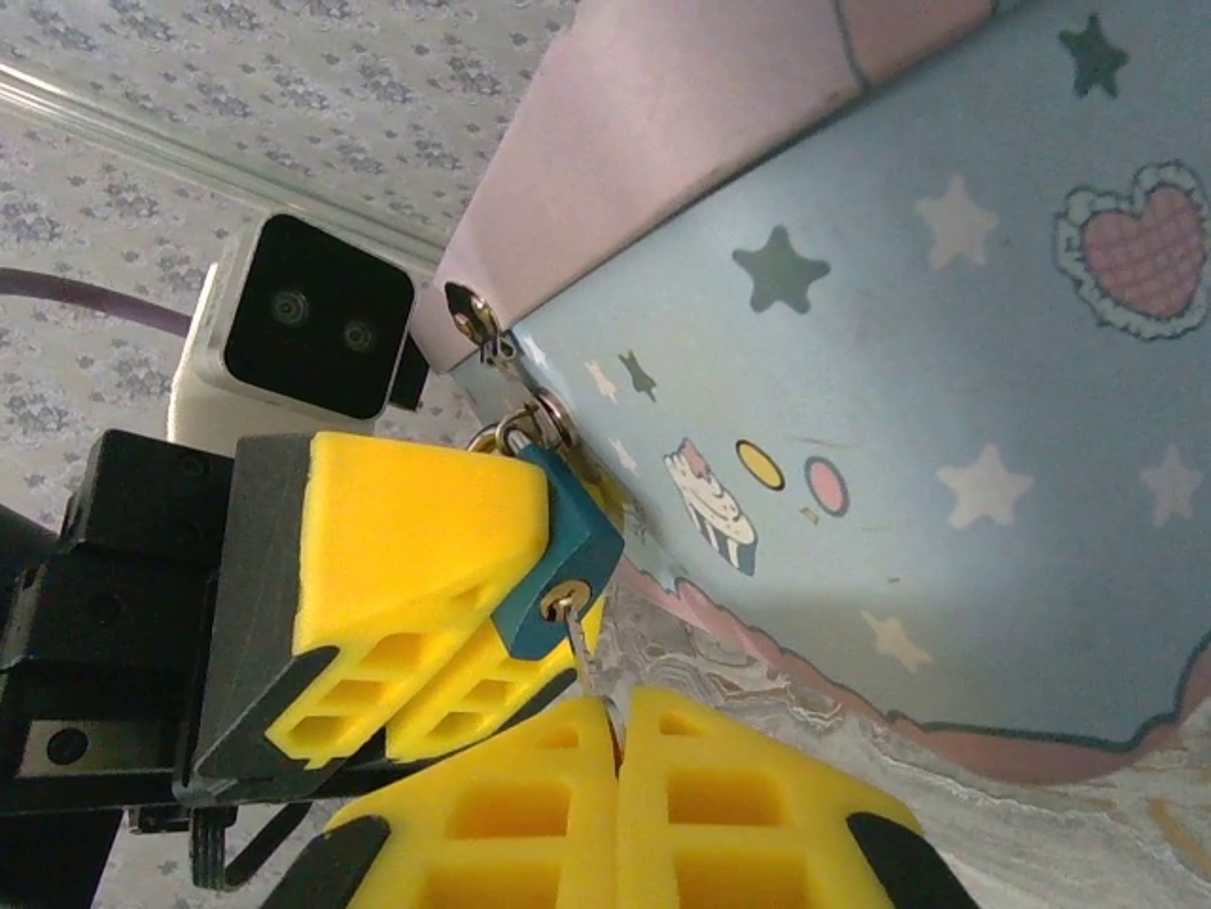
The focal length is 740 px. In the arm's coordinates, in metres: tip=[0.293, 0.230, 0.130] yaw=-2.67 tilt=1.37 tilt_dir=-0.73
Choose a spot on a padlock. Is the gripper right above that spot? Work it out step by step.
Padlock: at (562, 536)
Going straight down, the gripper lands at: (1164, 833)
Offset right in the picture ≈ 0.001 m
Offset up in the picture ≈ 0.028 m
Picture right, in the arm's axes = (cos(yaw), sin(yaw)) = (cos(-2.67), sin(-2.67)) = (-0.891, -0.454)
Picture up, in the arm's axes = (-sin(yaw), cos(yaw)) = (0.454, -0.891)
Move = offset right × picture right + offset up × picture up = 0.001 × (-0.891, -0.454) + 0.028 × (0.454, -0.891) = (0.012, -0.025) m
Target = tip + move = (0.293, 0.230) + (0.012, -0.025) = (0.305, 0.205) m
Distance to move = √(0.012² + (-0.025)²) = 0.028 m
Lined up (within 0.02 m)? 0.028 ≥ 0.02, so no
